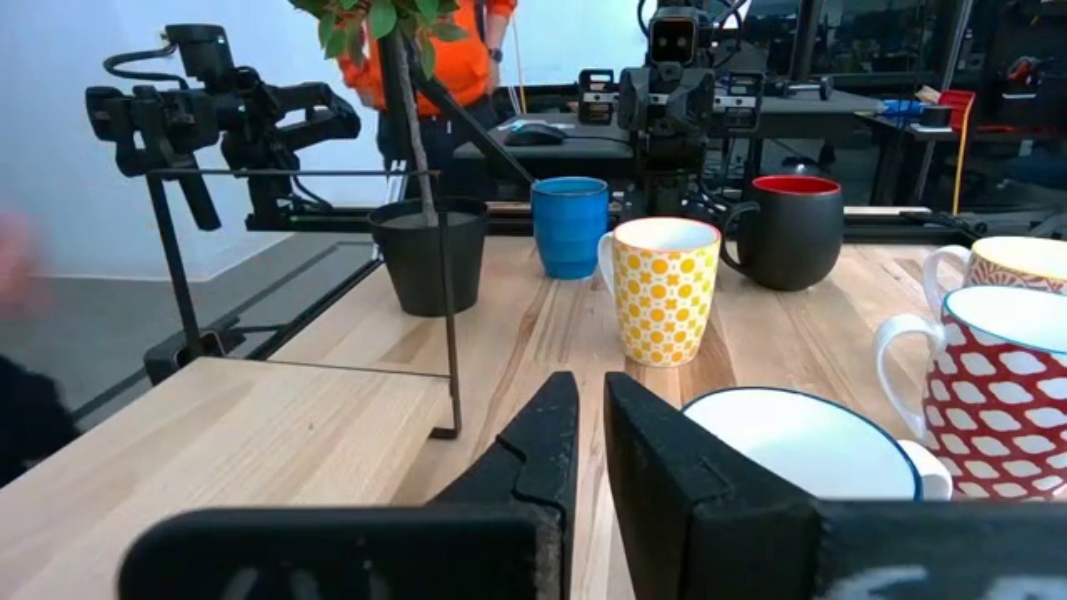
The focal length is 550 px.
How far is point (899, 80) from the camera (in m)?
3.14
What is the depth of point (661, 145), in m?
0.68
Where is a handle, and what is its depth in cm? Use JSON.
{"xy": [906, 324], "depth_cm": 31.0}
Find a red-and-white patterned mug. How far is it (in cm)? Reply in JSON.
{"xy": [991, 422], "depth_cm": 28.3}
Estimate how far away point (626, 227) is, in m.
0.45
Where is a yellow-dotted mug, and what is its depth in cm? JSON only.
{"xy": [657, 255], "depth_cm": 39.9}
